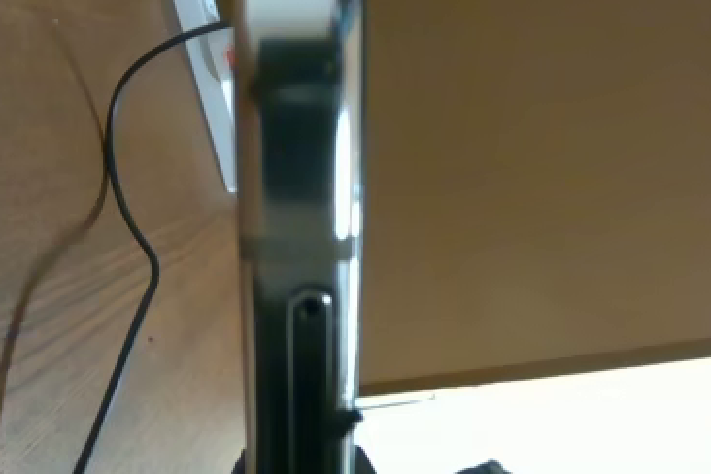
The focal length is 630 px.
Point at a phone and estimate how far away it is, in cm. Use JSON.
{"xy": [309, 12], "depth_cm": 5.3}
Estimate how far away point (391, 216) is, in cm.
93.5
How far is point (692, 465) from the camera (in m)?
2.677
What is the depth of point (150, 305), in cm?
40.7
